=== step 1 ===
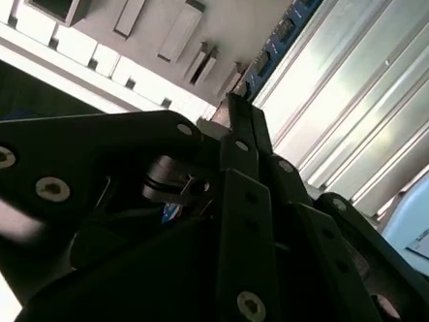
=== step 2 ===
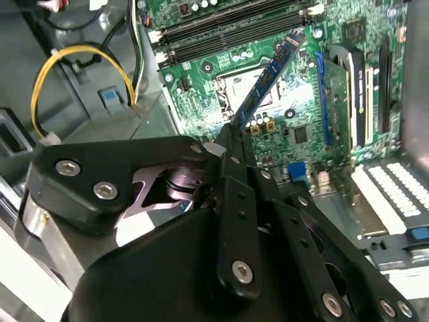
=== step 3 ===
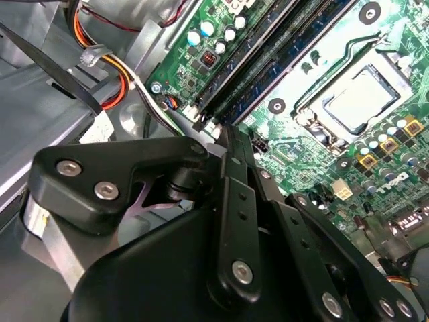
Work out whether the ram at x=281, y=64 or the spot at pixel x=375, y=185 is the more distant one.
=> the spot at pixel x=375, y=185
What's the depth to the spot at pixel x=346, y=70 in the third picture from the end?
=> approximately 0.358 metres
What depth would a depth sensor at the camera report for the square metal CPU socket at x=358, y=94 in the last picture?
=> approximately 0.175 metres
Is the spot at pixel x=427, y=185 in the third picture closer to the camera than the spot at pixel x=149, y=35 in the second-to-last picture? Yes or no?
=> yes
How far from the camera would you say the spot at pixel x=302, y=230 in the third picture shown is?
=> approximately 0.092 metres
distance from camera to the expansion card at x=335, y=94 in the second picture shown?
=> approximately 0.244 metres
